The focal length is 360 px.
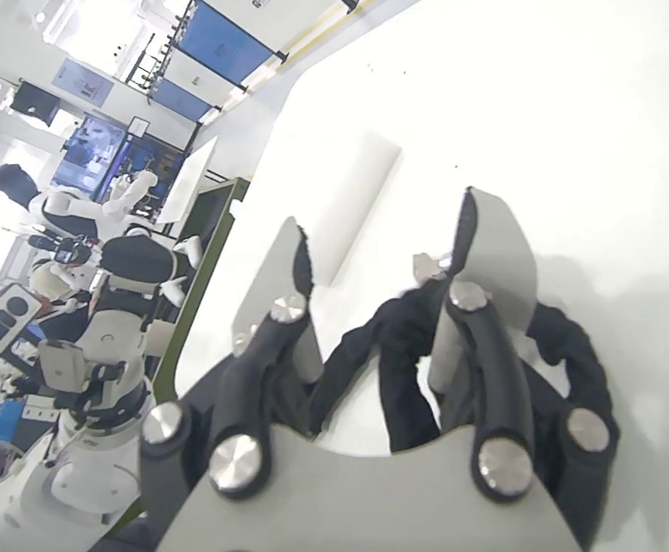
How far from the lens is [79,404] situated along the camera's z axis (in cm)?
31.1

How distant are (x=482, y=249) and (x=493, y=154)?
186mm

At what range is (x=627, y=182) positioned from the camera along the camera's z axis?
0.549ft

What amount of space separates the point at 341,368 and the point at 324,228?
123 mm

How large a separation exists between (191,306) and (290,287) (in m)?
0.692

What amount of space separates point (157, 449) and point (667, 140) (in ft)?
0.802

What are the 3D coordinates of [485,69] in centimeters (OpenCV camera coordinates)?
(13.0, -17.8, 27.4)

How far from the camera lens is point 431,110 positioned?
12.38 inches

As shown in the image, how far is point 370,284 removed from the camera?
0.310 m

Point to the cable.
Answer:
(407, 338)

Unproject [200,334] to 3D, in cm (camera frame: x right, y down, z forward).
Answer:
(-20.7, 9.0, 59.1)

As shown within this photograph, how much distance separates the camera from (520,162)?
0.223m

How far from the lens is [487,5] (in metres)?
0.293

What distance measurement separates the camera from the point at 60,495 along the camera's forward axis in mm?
361

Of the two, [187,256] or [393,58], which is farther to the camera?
[187,256]

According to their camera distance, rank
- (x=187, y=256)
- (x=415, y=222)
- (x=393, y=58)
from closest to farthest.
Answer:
(x=415, y=222) → (x=393, y=58) → (x=187, y=256)

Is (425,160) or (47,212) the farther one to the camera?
(47,212)

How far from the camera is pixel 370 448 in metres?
0.260
